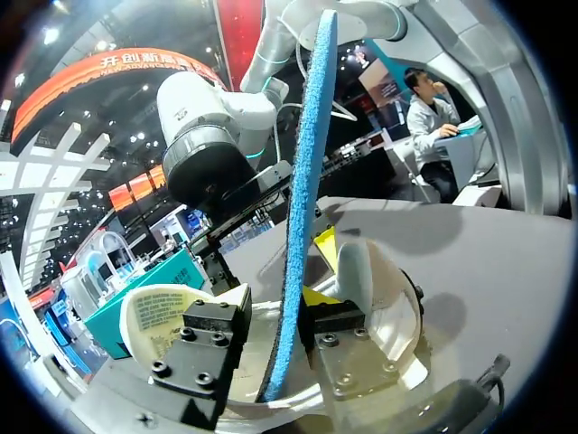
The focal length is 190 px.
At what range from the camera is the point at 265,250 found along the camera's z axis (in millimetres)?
636

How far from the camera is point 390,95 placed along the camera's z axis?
3.375 metres

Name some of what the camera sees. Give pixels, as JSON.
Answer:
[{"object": "insole", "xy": [306, 181]}]

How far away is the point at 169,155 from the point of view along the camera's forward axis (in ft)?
0.395

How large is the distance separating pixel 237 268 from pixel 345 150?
2.328 meters

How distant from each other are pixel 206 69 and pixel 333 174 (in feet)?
14.283

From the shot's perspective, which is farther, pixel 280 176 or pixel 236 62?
pixel 236 62

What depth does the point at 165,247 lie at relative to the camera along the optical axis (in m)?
5.004

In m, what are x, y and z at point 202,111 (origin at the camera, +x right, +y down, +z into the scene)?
(-0.090, -0.118, 0.179)

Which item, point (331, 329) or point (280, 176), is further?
point (280, 176)

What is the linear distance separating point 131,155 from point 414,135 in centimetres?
715.2

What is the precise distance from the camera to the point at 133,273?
4.024 metres

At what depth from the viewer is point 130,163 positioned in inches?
193.57

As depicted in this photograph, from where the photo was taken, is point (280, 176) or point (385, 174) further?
point (385, 174)

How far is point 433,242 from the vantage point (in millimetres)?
203

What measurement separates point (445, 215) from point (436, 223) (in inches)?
1.03

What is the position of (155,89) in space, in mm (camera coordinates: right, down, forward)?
(-3169, -3163, 3203)

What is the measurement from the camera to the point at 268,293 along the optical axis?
345mm
